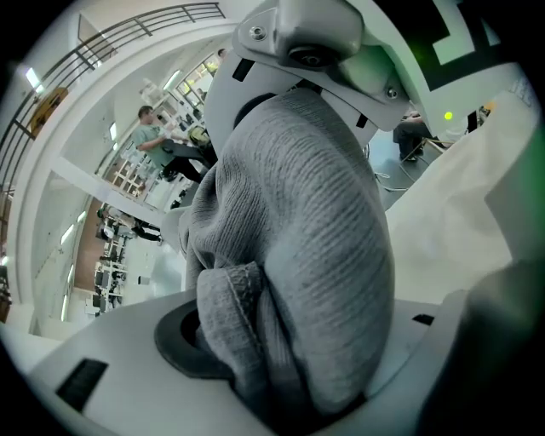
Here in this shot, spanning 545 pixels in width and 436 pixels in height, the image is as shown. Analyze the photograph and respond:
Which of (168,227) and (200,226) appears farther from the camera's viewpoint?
(168,227)

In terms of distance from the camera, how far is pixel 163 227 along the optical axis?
0.89 m

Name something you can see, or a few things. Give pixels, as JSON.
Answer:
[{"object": "garment", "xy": [298, 239]}]

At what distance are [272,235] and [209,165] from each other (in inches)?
85.09

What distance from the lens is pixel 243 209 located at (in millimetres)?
85

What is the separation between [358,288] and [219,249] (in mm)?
91

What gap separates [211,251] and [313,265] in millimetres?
74

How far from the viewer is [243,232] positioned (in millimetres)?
86

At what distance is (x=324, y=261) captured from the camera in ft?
0.19

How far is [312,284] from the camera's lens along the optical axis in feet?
0.20

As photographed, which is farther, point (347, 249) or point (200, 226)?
point (200, 226)

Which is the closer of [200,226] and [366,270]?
[366,270]

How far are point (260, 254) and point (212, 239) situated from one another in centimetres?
3.7

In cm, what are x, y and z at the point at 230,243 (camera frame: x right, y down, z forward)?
(-3.0, 1.8, 8.7)

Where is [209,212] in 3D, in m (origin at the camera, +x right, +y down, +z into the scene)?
(-0.053, -0.006, 0.101)

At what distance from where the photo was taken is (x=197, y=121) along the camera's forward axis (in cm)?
197.4

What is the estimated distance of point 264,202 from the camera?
8.1cm

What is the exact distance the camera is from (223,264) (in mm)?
91
